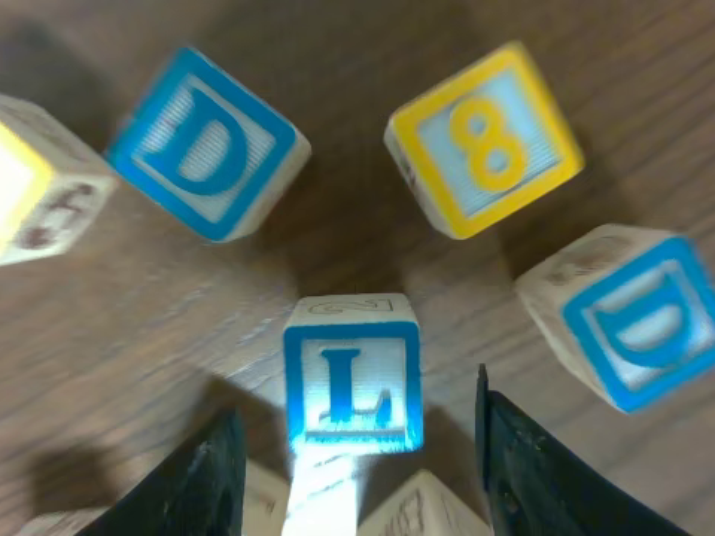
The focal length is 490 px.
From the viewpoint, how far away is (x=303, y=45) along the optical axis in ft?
0.41

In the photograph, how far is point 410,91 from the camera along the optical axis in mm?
128

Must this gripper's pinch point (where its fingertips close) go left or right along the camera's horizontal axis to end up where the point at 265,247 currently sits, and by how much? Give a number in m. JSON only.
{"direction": "left", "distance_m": 0.024}

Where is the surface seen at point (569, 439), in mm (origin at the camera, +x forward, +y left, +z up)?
(142, -62, -50)

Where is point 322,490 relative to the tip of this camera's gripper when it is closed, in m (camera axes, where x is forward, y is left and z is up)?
(0.049, 0.009, -0.032)

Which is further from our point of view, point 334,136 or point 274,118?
point 334,136

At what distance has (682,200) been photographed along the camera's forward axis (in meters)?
0.13

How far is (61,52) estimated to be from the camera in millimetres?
127

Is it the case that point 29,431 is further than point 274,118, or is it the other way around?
point 29,431

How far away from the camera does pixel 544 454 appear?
2.70 inches

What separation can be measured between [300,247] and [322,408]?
1.90 inches

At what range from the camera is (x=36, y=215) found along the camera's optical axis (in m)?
0.11

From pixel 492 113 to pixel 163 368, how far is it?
0.364 ft

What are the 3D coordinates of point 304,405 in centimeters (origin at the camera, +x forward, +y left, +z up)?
(10.3, 1.1, -2.9)

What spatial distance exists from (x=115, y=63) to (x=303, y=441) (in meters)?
0.11

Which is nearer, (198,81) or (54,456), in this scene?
(198,81)

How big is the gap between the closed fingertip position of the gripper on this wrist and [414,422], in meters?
0.02

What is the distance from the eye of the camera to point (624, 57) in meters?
0.13

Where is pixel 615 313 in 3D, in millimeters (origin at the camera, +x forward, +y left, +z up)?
(104, -56, -10)

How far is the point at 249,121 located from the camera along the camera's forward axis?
0.327 ft

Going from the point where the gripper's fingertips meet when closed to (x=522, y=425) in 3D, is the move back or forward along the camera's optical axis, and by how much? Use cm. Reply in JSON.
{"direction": "back", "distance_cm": 1.7}

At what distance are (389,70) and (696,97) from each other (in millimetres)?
82

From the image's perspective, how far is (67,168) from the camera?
0.354 ft

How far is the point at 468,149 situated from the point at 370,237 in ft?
0.14

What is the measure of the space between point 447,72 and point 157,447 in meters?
0.14
